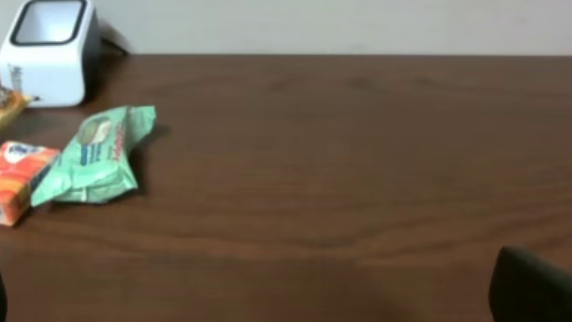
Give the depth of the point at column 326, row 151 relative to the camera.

Approximately 42.8 centimeters.

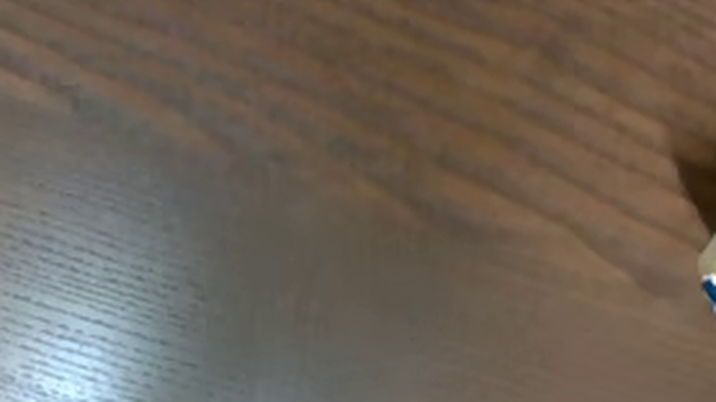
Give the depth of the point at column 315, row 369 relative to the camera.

Approximately 32.1 centimeters.

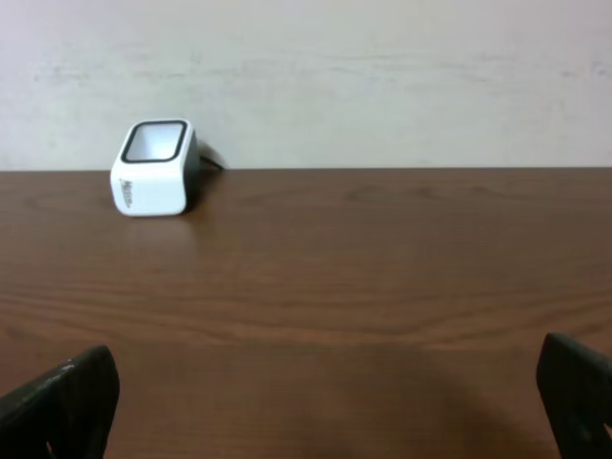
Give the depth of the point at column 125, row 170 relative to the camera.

Approximately 49.0 centimeters.

